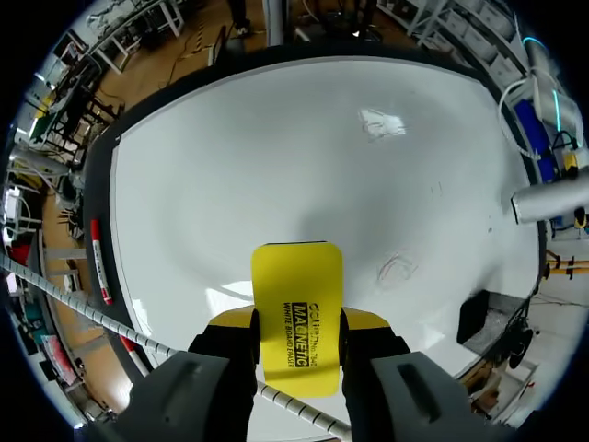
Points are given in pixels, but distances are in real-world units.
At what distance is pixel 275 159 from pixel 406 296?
21.3 centimetres

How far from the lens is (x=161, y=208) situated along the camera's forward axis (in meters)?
0.193

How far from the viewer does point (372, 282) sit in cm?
18.9

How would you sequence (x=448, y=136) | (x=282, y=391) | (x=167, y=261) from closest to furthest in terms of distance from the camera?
(x=282, y=391) → (x=167, y=261) → (x=448, y=136)

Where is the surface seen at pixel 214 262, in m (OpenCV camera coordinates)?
(-0.089, 0.039, 0.188)

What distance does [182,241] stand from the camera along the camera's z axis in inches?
7.47

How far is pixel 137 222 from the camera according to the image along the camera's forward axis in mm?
191

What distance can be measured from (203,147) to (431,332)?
1.229ft

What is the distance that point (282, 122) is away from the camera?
20.3 cm

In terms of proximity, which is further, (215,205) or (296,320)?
(215,205)

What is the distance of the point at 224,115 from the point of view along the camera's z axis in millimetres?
204

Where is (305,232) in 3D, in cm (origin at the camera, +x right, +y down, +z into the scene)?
(0.6, 0.7, 19.3)

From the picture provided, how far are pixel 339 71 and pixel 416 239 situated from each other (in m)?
0.253

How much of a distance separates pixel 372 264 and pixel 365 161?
0.371ft

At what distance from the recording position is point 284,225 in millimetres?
193

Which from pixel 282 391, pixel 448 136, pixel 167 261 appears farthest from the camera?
pixel 448 136

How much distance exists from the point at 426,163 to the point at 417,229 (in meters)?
0.090

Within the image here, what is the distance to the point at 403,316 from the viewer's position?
0.611ft

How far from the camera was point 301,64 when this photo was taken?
0.213 meters

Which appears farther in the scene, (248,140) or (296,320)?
(248,140)

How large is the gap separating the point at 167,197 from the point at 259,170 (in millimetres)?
119

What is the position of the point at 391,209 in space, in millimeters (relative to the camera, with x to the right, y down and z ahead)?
(102, -18, 196)

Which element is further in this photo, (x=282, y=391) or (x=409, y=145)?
(x=409, y=145)
